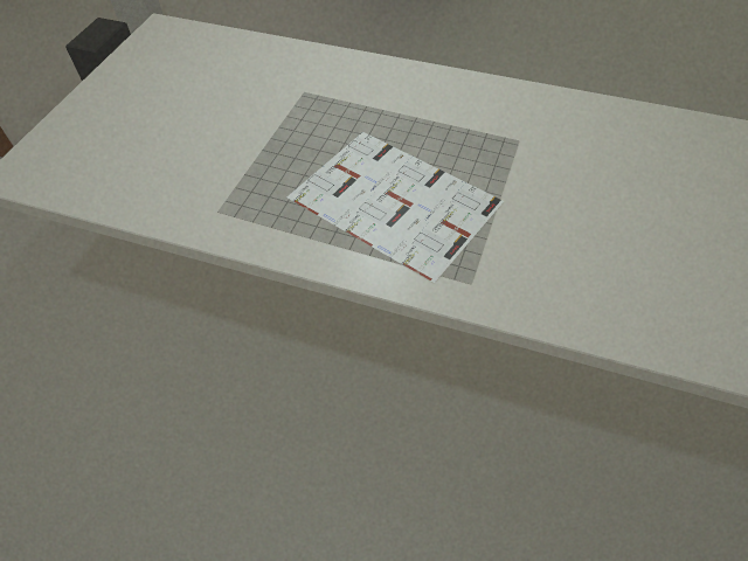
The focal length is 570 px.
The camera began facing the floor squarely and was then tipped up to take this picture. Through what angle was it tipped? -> ~36 deg
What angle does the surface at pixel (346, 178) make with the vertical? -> ~90 deg
